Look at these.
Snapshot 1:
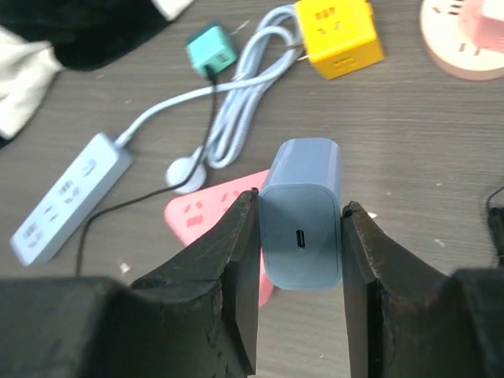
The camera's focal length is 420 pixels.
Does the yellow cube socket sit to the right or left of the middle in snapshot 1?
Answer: Right.
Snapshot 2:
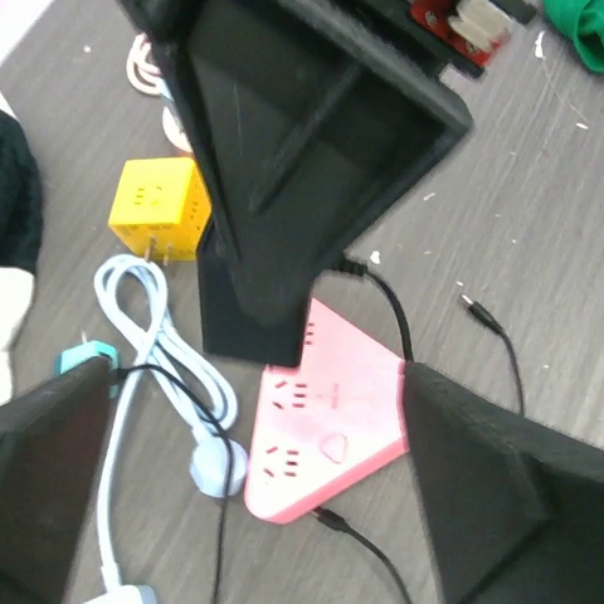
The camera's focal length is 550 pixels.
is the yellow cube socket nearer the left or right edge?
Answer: Left.
